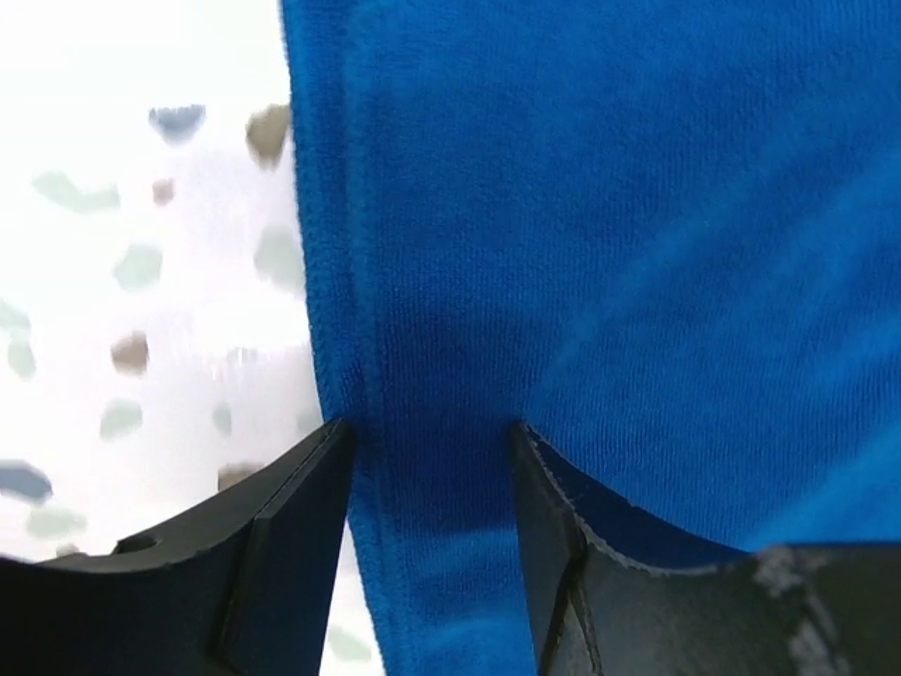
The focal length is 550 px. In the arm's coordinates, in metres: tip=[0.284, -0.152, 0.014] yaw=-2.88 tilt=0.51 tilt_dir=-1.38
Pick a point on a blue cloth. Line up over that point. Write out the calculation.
Blue cloth: pixel (606, 224)
Going straight down, the gripper lands at: (429, 421)
Gap right in the image ≈ 0.046 m
Gap up in the image ≈ 0.054 m
Image right, in the arm's axes = (cos(yaw), sin(yaw)) = (cos(-2.88), sin(-2.88)) = (-0.966, -0.259)
Image up, in the arm's axes = (-sin(yaw), cos(yaw)) = (0.259, -0.966)
Move = gap right × image right + gap up × image up = 0.046 × (-0.966, -0.259) + 0.054 × (0.259, -0.966) = (-0.030, -0.064) m
Target = tip + move = (0.284, -0.152) + (-0.030, -0.064) = (0.254, -0.216) m
Distance to move = √((-0.030)² + (-0.064)²) = 0.071 m
Lined up before moving (within 0.02 m)? 0.071 ≥ 0.02, so no
